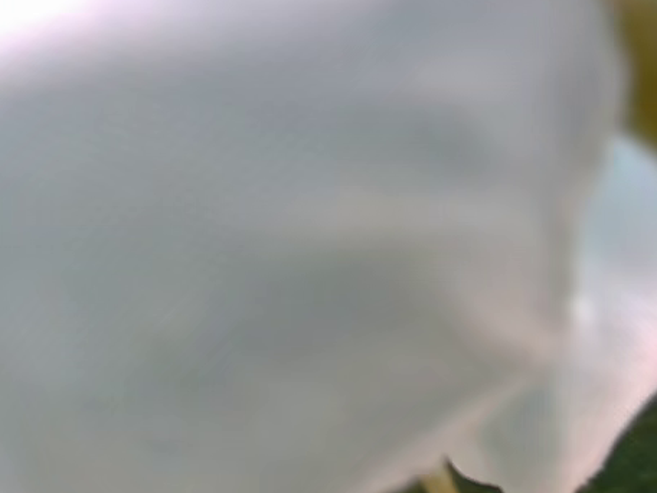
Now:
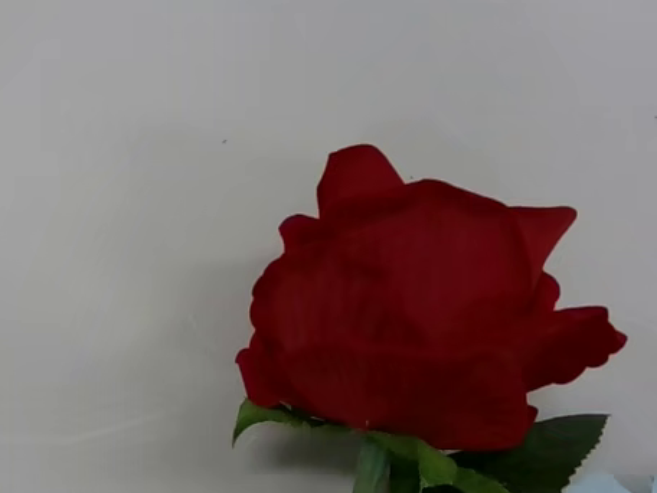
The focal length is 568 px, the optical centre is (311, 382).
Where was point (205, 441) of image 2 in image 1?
out of view
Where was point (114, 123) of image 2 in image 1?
out of view
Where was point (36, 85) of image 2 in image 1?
out of view
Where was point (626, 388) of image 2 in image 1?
out of view
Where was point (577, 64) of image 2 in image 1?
out of view
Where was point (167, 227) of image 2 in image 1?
out of view
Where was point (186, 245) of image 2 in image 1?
out of view
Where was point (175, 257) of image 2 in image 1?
out of view
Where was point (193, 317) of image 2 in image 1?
out of view
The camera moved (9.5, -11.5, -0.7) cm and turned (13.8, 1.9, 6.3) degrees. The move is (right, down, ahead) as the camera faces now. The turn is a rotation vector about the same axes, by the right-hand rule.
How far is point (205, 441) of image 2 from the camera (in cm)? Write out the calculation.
In image 1: out of view, so can't triangulate
Depth by eye ~ 16.9 cm
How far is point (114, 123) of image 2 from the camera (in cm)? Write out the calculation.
In image 1: out of view, so can't triangulate
Depth by eye ~ 17.3 cm
